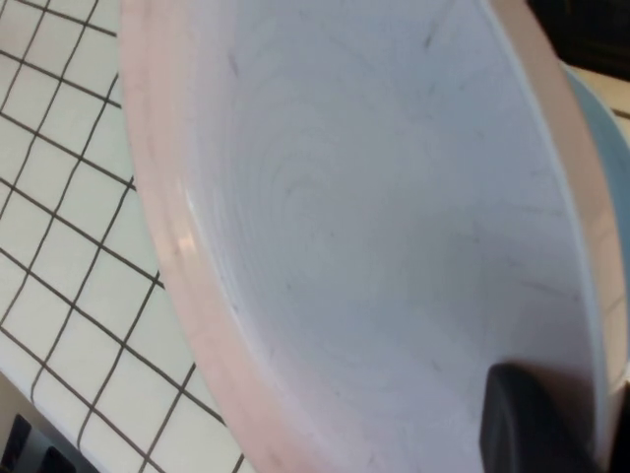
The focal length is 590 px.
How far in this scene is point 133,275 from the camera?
0.370 metres

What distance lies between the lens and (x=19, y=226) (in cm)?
42.0

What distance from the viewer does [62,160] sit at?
0.406m

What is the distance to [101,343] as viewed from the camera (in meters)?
0.376

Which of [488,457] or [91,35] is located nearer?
[488,457]

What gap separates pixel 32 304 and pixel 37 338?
24 millimetres

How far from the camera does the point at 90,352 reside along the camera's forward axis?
379 mm

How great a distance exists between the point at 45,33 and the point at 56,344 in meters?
0.220

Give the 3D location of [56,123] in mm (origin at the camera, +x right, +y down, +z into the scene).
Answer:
(-172, -82, 412)

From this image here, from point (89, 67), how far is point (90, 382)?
0.680ft

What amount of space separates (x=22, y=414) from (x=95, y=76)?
9.22 inches

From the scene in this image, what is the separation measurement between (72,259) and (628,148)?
0.327 metres

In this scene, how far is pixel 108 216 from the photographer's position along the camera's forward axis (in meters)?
0.384

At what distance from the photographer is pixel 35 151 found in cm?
41.9

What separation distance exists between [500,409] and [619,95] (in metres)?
0.202

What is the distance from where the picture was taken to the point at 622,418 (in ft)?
0.311

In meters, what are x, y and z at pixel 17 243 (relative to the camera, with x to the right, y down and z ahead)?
(-0.202, 0.000, 0.419)

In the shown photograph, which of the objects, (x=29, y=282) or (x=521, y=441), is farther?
(x=29, y=282)

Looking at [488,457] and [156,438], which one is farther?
[156,438]

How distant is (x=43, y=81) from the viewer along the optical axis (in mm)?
423

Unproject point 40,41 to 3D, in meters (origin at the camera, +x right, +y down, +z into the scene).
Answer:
(-0.190, -0.144, 0.429)
